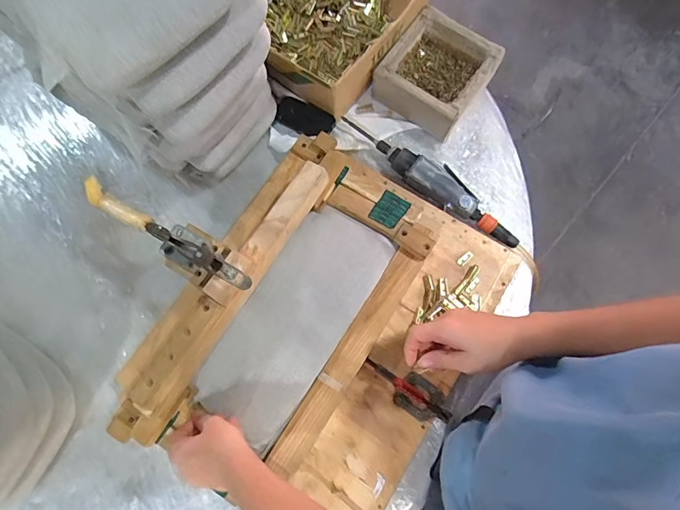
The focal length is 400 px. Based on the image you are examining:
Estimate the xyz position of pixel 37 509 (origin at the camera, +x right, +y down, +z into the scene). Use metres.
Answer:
(-0.453, 0.382, 0.606)

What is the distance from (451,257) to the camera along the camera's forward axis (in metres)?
0.671

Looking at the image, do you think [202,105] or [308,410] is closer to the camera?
[202,105]

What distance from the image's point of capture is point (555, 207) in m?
1.515

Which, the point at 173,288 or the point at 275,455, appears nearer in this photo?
the point at 275,455

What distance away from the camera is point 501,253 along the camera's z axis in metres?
0.673

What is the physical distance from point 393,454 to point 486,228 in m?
0.390

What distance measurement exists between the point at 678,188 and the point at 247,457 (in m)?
1.826

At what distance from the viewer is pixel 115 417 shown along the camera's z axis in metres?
0.561

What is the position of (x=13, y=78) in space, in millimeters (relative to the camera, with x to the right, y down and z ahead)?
(-638, -346, 792)

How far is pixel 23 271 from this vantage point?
69.3 cm

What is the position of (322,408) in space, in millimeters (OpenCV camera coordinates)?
(-25, 221, 583)

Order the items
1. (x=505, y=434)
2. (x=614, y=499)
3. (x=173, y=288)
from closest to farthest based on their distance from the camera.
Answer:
(x=614, y=499), (x=505, y=434), (x=173, y=288)

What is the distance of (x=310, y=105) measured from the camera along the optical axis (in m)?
0.741

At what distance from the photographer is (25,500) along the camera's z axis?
24.03 inches

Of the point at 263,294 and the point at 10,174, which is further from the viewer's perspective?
the point at 10,174

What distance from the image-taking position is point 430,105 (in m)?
0.679

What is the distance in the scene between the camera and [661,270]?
1.517m

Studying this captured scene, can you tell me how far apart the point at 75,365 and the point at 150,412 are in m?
0.241

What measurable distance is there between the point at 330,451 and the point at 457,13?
7.153ft

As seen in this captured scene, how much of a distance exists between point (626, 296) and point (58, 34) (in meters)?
1.753

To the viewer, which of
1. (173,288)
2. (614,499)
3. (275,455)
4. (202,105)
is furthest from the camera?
(173,288)

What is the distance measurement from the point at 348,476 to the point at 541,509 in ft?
1.150
